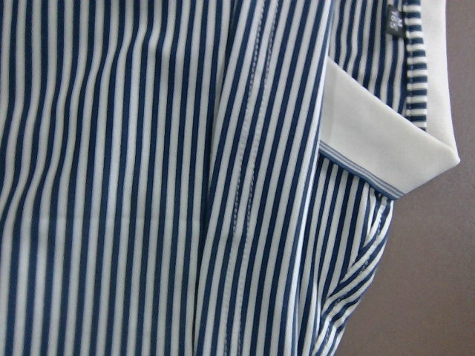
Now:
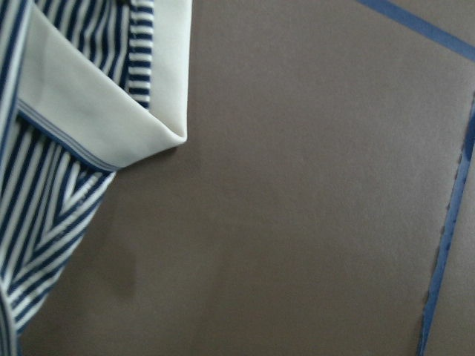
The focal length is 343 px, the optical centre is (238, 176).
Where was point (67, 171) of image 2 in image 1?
[367, 203]
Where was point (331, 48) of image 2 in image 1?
out of view
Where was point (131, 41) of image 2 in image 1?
[409, 73]
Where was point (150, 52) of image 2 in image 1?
[426, 80]
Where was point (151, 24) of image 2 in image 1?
[424, 54]
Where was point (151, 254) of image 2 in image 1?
[427, 274]
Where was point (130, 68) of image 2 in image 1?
[408, 98]
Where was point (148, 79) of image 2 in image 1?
[425, 106]
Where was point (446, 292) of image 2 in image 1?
out of view
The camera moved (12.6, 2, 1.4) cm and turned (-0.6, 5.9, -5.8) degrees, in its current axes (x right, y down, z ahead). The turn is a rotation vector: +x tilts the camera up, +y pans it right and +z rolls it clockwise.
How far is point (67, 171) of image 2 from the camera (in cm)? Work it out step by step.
In image 1: (367, 203)
Lens distortion: small
With the camera's turn undone = (367, 203) rotated by (0.6, -5.9, 5.8) degrees = (325, 209)
Parallax in x = 325 − 67 = 258 px
Pixels from centre = 325 − 238 = 87 px
Depth = (focal length × move right − pixels from centre × move ahead) / parallax = (343 × 12.6 − 87 × 1.4) / 258 = (4321.8 − 121.8) / 258 = 4200 / 258 = 16.3 cm
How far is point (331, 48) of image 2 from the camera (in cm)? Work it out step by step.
In image 1: out of view, so can't triangulate
Estimated depth ≈ 21.5 cm
